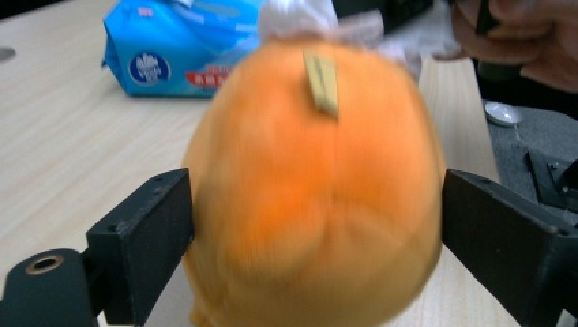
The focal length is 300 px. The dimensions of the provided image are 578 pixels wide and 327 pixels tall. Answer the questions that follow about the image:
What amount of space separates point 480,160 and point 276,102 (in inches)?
8.58

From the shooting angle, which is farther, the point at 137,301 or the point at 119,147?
the point at 119,147

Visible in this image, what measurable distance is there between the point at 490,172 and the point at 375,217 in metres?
0.21

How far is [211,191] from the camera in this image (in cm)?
8.5

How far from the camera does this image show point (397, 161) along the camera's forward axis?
78 mm

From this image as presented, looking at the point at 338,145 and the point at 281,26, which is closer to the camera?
the point at 338,145

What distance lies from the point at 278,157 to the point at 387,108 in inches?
1.54

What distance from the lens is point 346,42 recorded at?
106mm

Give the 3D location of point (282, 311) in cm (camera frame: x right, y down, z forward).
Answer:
(-0.2, 3.8, 7.6)

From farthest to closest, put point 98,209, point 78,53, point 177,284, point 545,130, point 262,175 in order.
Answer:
point 545,130 → point 78,53 → point 98,209 → point 177,284 → point 262,175

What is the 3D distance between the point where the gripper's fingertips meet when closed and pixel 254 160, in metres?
0.03

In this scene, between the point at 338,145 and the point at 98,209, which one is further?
the point at 98,209

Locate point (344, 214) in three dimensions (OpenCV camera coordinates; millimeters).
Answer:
(14, 13, 75)

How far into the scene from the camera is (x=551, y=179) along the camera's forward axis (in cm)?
116.4

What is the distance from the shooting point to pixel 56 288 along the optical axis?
4.9cm

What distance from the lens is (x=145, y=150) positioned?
0.746ft

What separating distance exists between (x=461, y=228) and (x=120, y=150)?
0.755 ft

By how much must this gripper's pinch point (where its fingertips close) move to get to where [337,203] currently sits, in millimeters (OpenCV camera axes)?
(3, 3, -38)

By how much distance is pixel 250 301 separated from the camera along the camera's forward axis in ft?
0.25

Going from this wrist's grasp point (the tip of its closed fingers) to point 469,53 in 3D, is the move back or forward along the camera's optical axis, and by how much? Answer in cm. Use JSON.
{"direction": "forward", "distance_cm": 5.6}

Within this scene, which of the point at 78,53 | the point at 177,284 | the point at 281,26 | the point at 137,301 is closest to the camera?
the point at 137,301

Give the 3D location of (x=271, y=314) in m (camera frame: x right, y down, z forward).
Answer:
(-0.004, 0.039, 0.077)

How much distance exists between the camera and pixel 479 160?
0.24 metres

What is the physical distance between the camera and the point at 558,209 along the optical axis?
1064 millimetres

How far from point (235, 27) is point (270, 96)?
0.634 feet

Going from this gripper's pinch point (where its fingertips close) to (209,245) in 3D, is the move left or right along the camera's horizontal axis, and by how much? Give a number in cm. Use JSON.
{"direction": "left", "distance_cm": 3.2}
